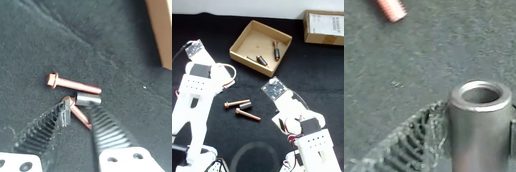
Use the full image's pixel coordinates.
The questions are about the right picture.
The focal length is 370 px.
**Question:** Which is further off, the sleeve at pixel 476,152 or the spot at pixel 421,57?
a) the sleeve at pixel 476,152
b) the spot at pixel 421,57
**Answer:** b

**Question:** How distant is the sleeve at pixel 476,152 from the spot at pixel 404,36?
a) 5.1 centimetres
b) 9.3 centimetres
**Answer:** b

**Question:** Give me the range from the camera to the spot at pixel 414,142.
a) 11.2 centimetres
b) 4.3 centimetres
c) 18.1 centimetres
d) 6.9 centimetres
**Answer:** a

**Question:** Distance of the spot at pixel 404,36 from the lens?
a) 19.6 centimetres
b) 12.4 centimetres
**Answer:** a

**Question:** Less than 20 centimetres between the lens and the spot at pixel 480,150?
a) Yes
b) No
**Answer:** a

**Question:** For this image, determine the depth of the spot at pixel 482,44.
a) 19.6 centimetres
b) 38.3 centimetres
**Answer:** a

